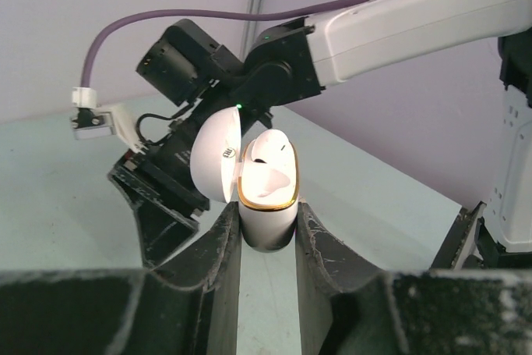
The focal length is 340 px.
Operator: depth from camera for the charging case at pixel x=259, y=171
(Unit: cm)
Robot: 12.9
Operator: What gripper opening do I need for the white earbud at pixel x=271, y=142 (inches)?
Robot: 0.5
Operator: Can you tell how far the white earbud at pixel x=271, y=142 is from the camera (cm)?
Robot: 14.1
